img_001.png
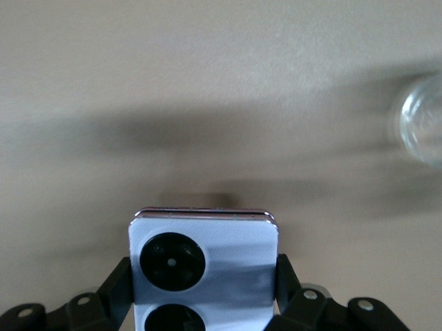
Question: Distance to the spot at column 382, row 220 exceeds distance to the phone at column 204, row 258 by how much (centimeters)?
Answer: 6 cm

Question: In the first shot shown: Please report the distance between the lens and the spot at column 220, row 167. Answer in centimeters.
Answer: 19 cm

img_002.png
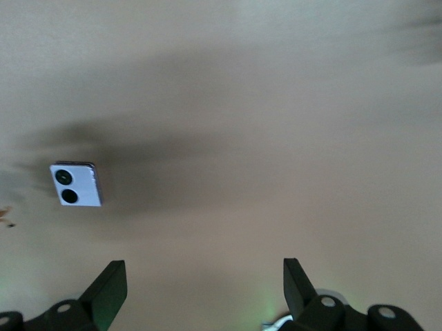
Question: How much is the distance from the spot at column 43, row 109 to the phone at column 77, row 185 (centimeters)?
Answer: 14 cm

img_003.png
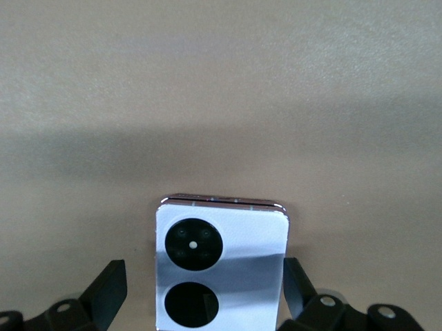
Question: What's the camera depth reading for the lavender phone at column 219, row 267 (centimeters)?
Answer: 15 cm

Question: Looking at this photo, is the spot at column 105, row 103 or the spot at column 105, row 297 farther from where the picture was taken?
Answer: The spot at column 105, row 103

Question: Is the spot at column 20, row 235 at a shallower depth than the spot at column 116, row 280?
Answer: No

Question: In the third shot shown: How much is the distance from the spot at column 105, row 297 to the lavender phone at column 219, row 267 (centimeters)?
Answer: 6 cm

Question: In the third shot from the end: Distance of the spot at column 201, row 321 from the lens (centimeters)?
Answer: 14 cm

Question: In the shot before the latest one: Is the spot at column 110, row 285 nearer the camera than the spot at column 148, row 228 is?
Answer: Yes

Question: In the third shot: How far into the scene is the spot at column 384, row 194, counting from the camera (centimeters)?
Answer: 16 cm

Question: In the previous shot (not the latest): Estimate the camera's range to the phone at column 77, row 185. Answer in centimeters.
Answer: 47 cm

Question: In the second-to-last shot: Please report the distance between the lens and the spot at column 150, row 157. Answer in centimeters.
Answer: 46 cm

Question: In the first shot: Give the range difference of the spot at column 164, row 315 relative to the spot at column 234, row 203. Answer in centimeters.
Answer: -5 cm

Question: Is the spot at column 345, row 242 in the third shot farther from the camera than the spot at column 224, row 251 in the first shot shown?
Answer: Yes

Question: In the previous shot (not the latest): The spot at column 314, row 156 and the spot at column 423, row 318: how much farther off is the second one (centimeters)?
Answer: 17 cm

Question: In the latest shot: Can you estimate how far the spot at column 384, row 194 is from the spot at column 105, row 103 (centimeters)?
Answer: 17 cm

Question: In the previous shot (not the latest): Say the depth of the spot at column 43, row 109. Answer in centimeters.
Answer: 43 cm

